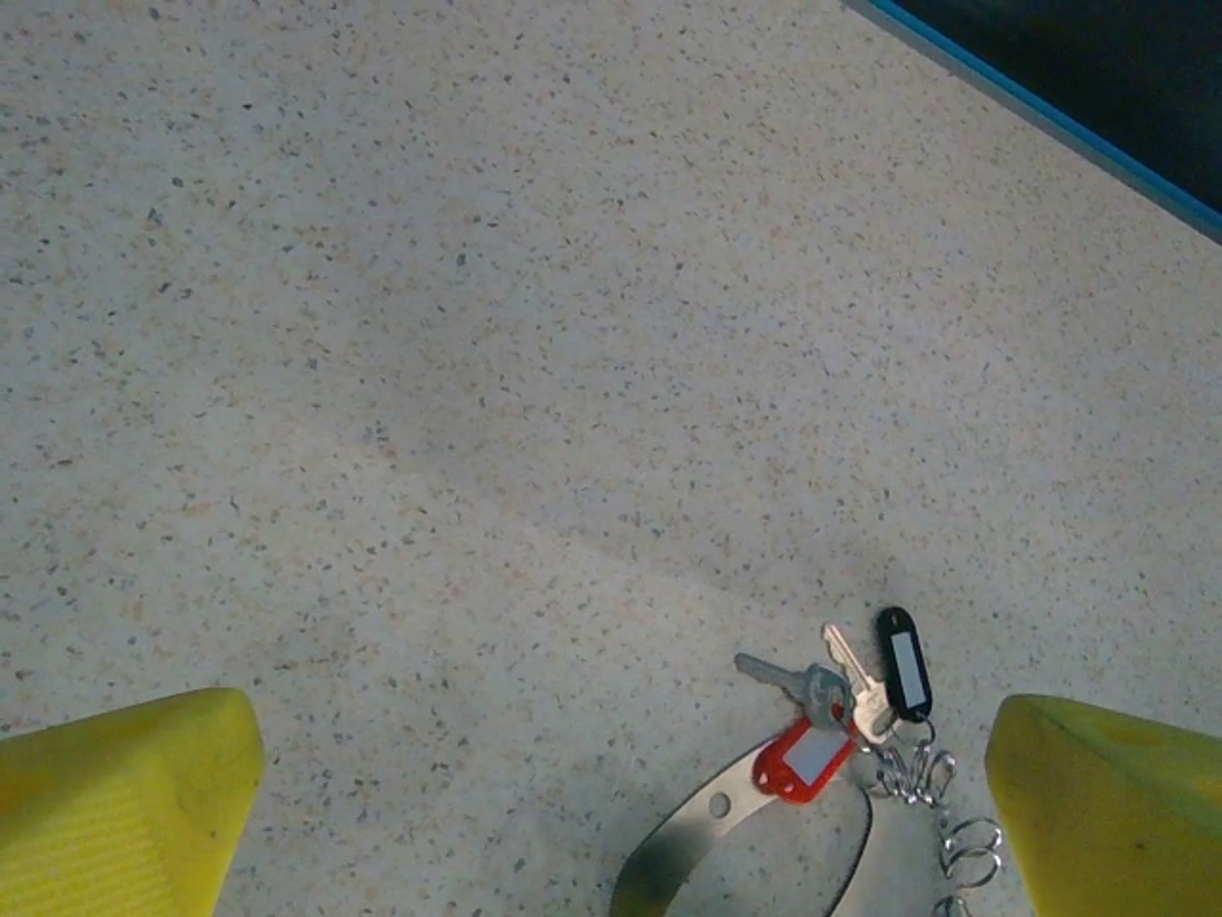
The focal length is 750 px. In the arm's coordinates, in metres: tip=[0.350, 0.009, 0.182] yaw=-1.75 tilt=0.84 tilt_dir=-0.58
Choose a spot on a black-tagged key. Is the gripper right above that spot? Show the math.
Black-tagged key: at (909, 696)
Where the gripper would land: (414, 694)
Offset right in the image ≈ 0.202 m
Offset up in the image ≈ -0.002 m
Image right, in the arm's axes = (cos(yaw), sin(yaw)) = (cos(-1.75), sin(-1.75)) = (-0.178, -0.984)
Image up, in the arm's axes = (-sin(yaw), cos(yaw)) = (0.984, -0.178)
Move = offset right × image right + offset up × image up = 0.202 × (-0.178, -0.984) + (-0.002) × (0.984, -0.178) = (-0.038, -0.198) m
Target = tip + move = (0.350, 0.009) + (-0.038, -0.198) = (0.312, -0.189) m
Length of the move = √((-0.038)² + (-0.198)²) = 0.202 m
Lined up (within 0.02 m)? 0.202 ≥ 0.02, so no
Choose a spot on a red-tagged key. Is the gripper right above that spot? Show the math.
Red-tagged key: at (804, 759)
Where the gripper would land: (414, 694)
Offset right in the image ≈ 0.151 m
Offset up in the image ≈ -0.025 m
Image right, in the arm's axes = (cos(yaw), sin(yaw)) = (cos(-1.75), sin(-1.75)) = (-0.178, -0.984)
Image up, in the arm's axes = (-sin(yaw), cos(yaw)) = (0.984, -0.178)
Move = offset right × image right + offset up × image up = 0.151 × (-0.178, -0.984) + (-0.025) × (0.984, -0.178) = (-0.051, -0.144) m
Target = tip + move = (0.350, 0.009) + (-0.051, -0.144) = (0.299, -0.135) m
Length of the move = √((-0.051)² + (-0.144)²) = 0.153 m
Lined up (within 0.02 m)? 0.153 ≥ 0.02, so no
